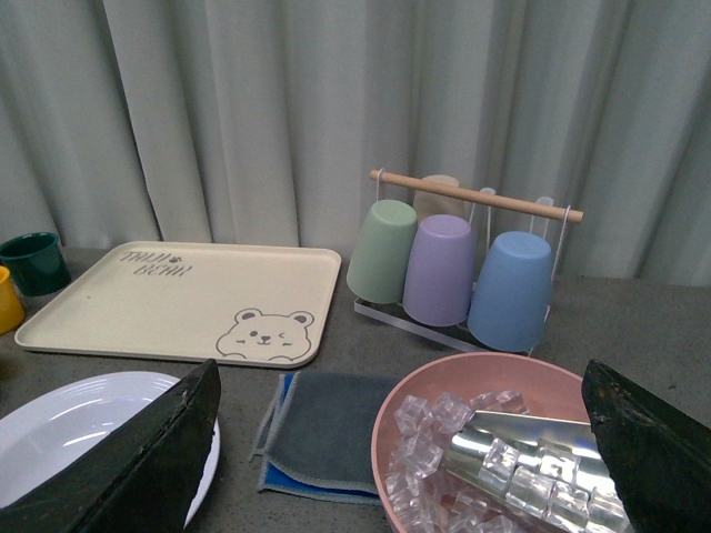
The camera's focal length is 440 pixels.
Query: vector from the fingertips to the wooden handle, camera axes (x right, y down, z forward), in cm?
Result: [19.5, -8.6, 36.2]
